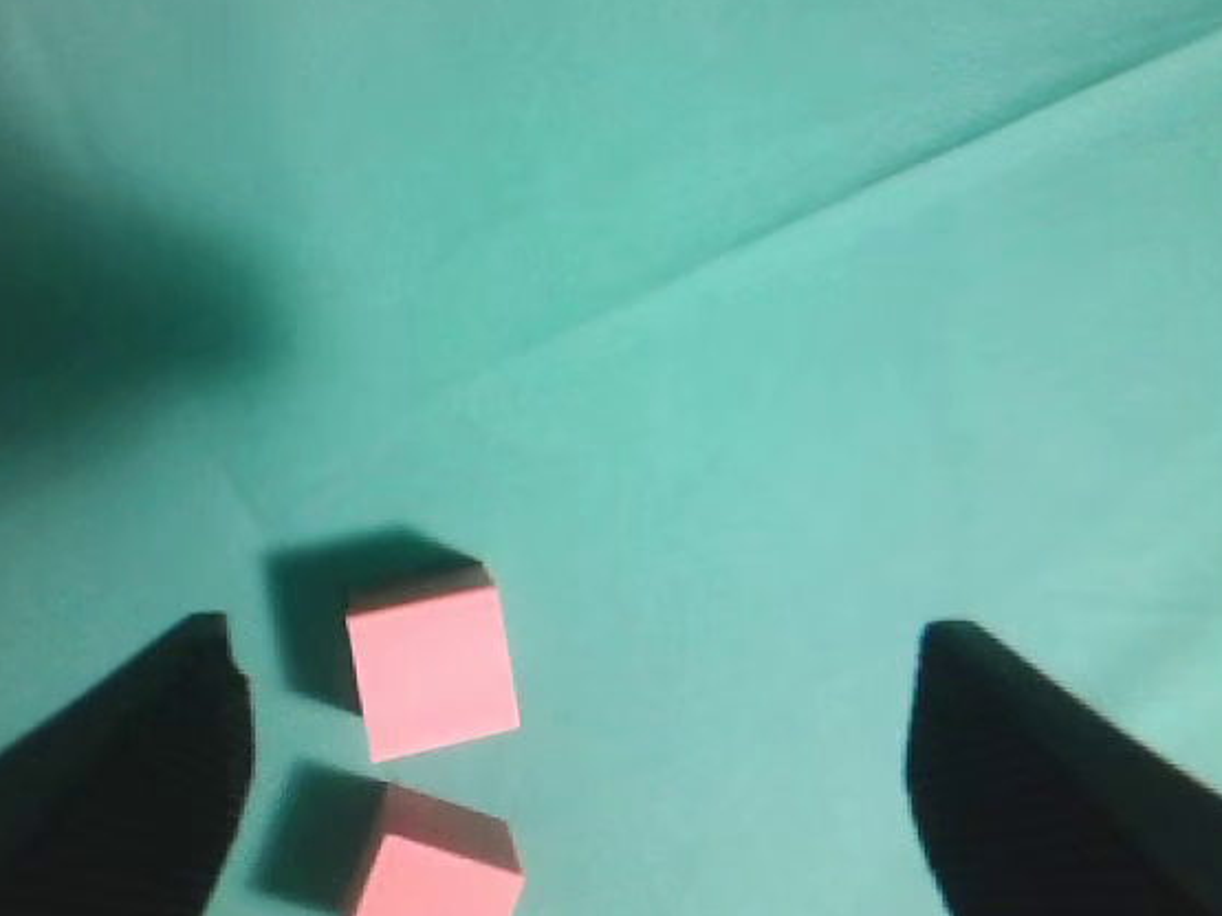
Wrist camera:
Question: the pink cube at pixel <430, 646>, width
In centimeters, please.
Answer: Approx. 3.0 cm

Question: Looking at this photo, what's the depth of the pink cube at pixel <430, 646>, in centimeters?
Answer: Approx. 21.7 cm

